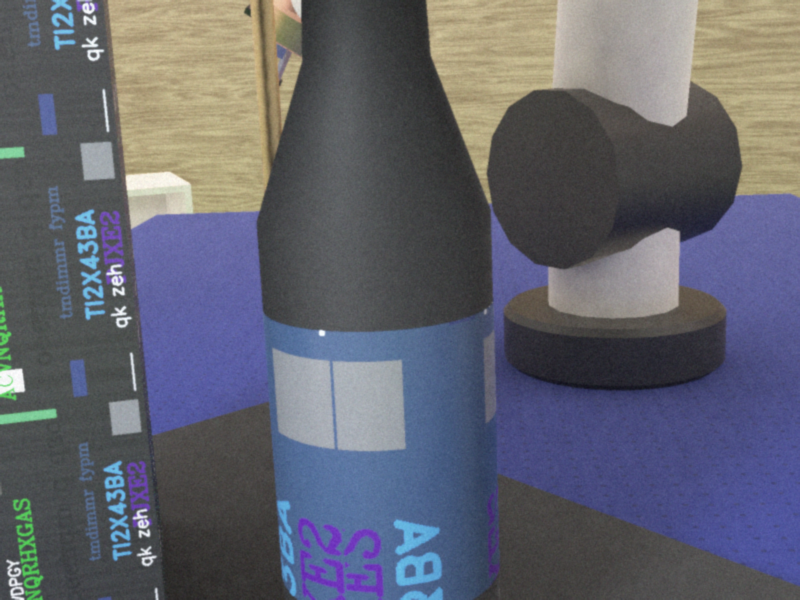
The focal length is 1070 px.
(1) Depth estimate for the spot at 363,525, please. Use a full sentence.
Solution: Along the camera's viewing axis, the spot at 363,525 is 26.3 centimetres out.
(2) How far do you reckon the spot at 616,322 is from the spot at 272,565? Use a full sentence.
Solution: From the spot at 616,322 to the spot at 272,565 it is 27.8 centimetres.
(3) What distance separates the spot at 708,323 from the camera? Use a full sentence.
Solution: In this image, the depth of the spot at 708,323 is roughly 59.4 centimetres.
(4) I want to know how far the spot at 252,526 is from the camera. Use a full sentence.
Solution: In camera coordinates, the spot at 252,526 has a depth of 41.7 centimetres.
